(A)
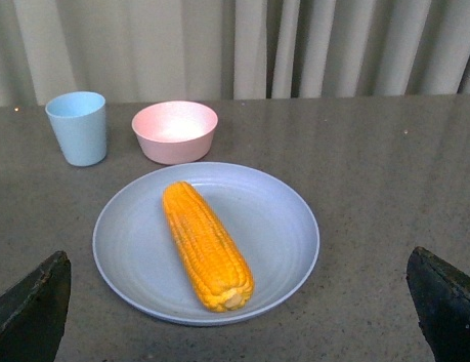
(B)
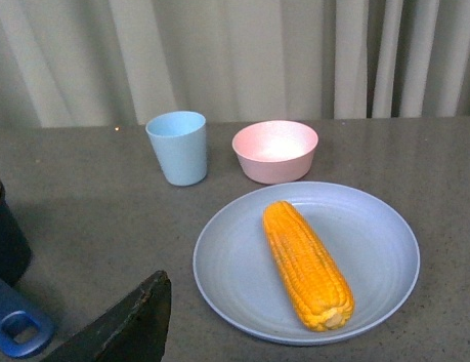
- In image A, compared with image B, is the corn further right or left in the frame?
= left
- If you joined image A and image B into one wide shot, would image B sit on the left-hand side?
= yes
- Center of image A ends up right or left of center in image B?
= right
